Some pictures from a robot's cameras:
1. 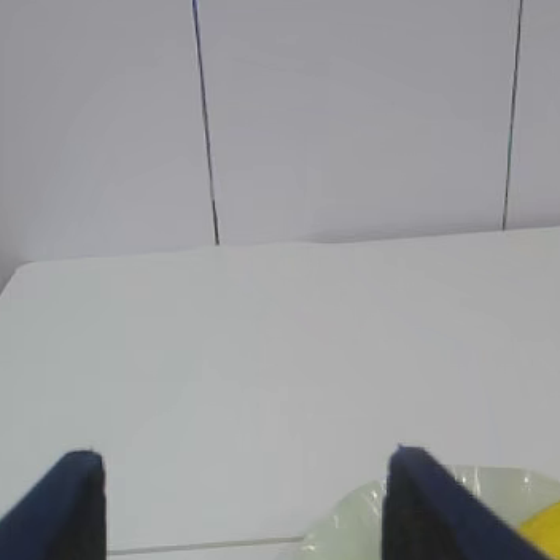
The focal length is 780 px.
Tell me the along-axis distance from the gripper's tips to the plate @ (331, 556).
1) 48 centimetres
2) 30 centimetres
2
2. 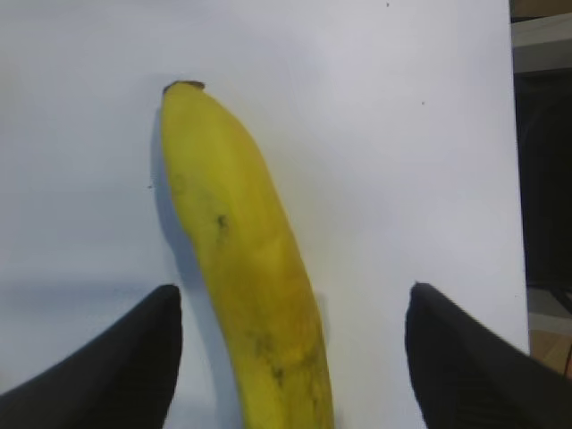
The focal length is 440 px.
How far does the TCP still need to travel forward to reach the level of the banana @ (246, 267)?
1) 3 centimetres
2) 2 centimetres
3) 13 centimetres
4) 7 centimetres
2
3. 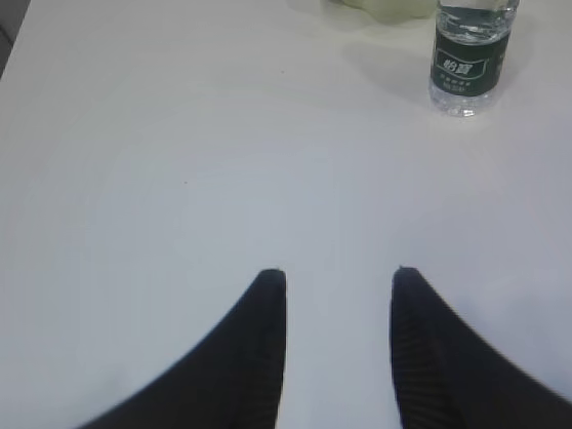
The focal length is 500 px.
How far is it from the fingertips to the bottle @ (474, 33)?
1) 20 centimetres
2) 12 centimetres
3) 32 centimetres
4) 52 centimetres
3
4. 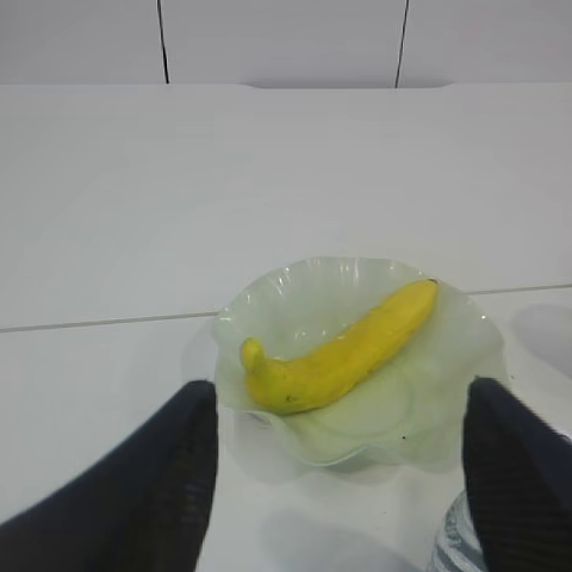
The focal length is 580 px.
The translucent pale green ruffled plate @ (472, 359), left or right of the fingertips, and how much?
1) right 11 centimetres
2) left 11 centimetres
1
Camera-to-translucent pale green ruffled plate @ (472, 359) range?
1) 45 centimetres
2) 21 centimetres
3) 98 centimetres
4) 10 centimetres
1
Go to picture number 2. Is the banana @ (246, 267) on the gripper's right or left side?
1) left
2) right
1
